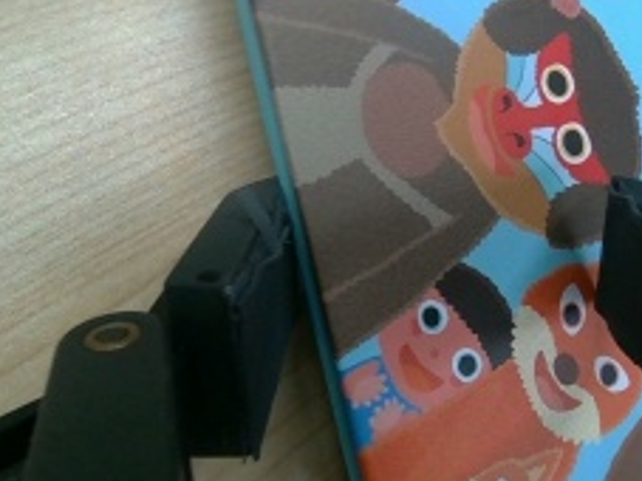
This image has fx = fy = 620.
Using depth, how far is the cover at (581, 142) from point (578, 270)?
~2.2 cm

How far does the camera sit from the cover at (581, 142)?
~9.9 cm

In this picture, how far from the camera is point (504, 63)?
~9.7 cm

How far back from the lens is point (106, 451)?
~5.4 cm

What depth does the camera see point (134, 261) at?
~10.7 cm

how far point (134, 261) from point (43, 233)
~1.4 cm

If I'm looking through this camera, how far away is point (244, 123)?
~11.3 cm

